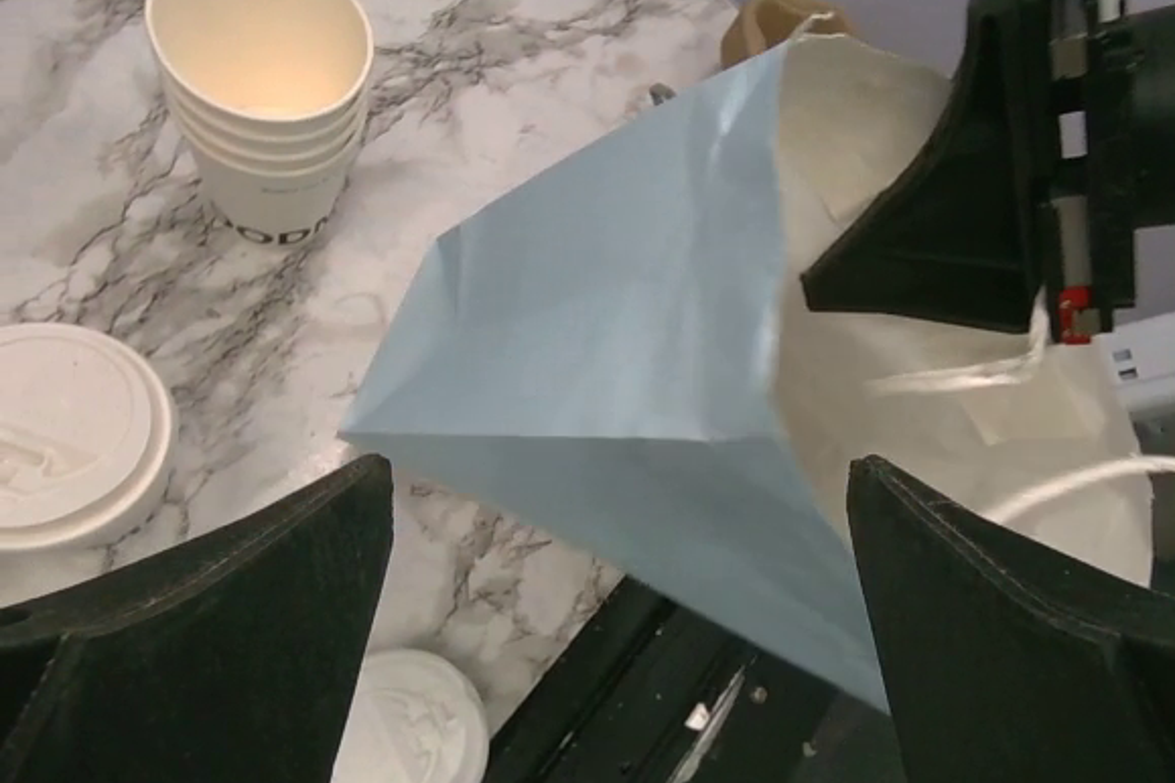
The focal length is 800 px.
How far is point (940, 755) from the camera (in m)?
0.103
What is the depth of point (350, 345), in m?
0.466
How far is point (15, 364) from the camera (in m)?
0.296
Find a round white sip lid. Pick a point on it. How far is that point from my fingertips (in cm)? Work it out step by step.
Where the fingertips would meet: at (620, 473), depth ≈ 14.9 cm
Round white sip lid: at (88, 412), depth ≈ 30.0 cm
Ahead = object depth − fingertip depth = 30.0 − 14.9 = 15.1 cm
Right of the fingertips ≈ -21.0 cm
Down from the fingertips ≈ -0.3 cm
Straight-line distance = √(ahead² + right² + down²) = √(15.1² + (-21.0)² + (-0.3)²) = 25.9 cm
